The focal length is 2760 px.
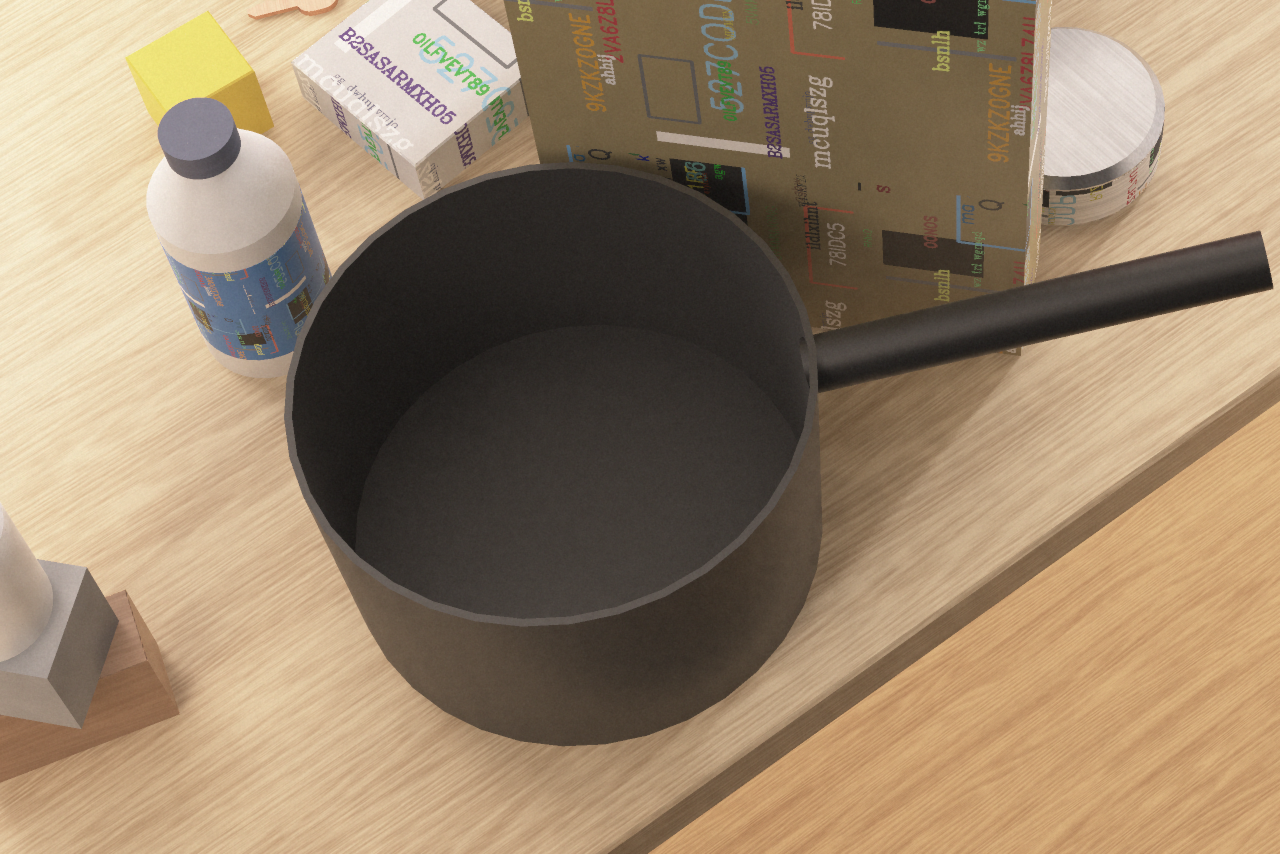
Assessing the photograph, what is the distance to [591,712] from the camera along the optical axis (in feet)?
3.433

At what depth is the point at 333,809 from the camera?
107.3 cm

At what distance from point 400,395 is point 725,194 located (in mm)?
165

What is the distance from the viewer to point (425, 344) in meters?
1.135

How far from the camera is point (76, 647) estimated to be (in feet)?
3.368

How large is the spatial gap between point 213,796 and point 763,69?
14.00 inches

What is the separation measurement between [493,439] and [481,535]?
45mm

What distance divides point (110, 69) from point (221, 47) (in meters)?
0.081

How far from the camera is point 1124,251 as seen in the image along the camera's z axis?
116.4 cm

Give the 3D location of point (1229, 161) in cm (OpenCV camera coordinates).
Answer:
(25.3, -11.4, 118.1)

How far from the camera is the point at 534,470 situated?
1.134 metres

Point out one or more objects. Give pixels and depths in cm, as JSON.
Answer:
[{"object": "bottle", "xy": [235, 236], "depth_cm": 108.8}, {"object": "pot", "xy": [612, 435], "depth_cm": 113.9}]

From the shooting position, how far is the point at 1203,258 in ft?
3.256

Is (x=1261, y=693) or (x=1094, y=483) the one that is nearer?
(x=1094, y=483)

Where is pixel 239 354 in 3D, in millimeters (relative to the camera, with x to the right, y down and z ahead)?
(-168, -31, 1159)

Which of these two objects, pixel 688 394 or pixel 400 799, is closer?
pixel 400 799

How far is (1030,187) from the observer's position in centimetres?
105.0
